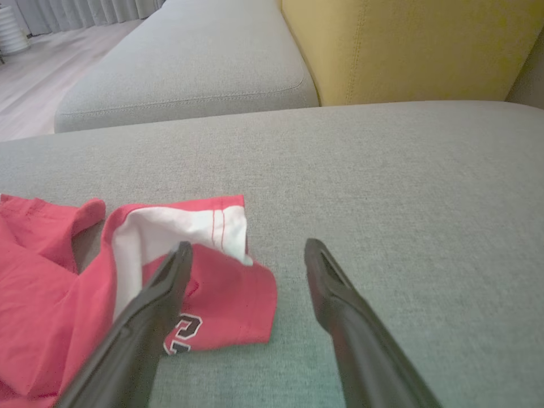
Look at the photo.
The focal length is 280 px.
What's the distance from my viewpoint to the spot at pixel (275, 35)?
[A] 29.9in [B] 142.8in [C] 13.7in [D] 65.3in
[A]
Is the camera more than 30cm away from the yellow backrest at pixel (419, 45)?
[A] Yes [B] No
[A]
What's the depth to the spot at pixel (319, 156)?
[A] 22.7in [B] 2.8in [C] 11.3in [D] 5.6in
[C]
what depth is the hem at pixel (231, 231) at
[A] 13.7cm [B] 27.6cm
[A]
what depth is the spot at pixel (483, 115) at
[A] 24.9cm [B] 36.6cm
[B]
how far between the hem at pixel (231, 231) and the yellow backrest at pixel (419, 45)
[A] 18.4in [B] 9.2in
[A]
